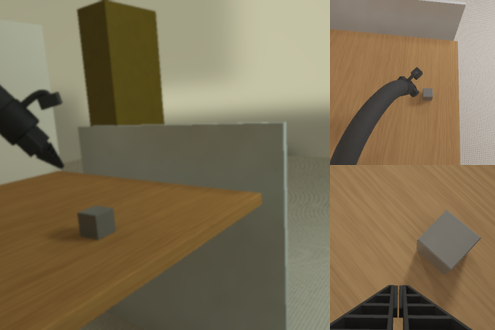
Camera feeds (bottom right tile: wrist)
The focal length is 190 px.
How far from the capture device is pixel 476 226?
0.257m

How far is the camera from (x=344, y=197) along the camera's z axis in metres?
0.269

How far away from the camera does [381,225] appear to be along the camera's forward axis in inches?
10.15

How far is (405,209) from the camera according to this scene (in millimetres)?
263

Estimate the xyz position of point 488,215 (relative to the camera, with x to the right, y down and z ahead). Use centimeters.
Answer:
(10.1, -4.2, 26.0)

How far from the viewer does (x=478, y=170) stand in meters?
0.276

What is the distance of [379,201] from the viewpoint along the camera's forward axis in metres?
0.267

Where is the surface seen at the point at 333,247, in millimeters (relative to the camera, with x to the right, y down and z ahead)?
(-108, 1, 251)

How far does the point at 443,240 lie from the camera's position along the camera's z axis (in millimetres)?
203

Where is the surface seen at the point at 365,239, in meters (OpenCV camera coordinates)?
(-0.065, -0.011, 0.253)

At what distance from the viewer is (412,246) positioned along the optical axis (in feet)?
0.822

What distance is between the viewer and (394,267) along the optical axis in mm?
244
